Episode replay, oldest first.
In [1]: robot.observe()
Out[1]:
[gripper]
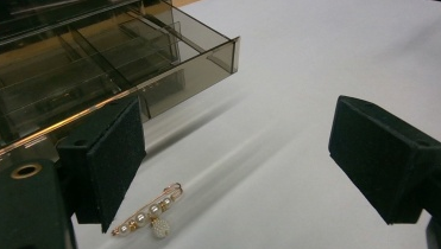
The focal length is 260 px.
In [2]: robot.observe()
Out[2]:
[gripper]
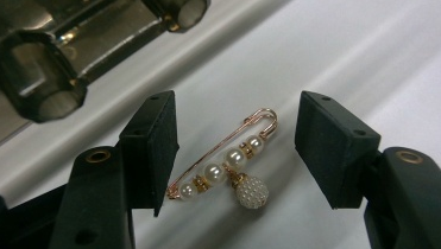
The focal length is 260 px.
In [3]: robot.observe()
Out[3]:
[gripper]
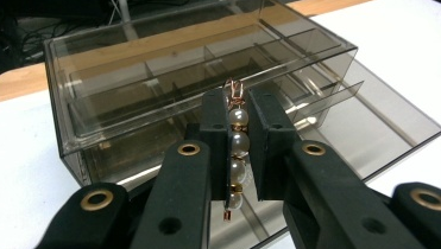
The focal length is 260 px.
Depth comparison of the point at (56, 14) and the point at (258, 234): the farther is the point at (56, 14).
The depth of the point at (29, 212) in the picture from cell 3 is 0.226 m.
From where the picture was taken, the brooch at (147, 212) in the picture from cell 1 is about 0.188 m away.
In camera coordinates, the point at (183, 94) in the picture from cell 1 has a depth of 0.175 m.
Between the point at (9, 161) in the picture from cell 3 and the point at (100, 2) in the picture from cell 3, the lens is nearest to the point at (9, 161) in the picture from cell 3.
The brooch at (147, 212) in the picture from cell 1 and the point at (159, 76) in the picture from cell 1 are 0.102 m apart.
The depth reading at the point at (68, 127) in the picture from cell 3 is 0.157 m.
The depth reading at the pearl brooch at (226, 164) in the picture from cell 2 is 0.110 m.
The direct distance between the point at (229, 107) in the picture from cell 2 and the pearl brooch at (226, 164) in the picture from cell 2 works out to 0.028 m.
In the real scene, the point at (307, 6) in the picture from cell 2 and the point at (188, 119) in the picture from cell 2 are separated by 0.090 m, point to point.
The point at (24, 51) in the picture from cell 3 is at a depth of 1.594 m.
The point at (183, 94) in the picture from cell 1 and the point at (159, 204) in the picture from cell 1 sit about 0.084 m from each other.
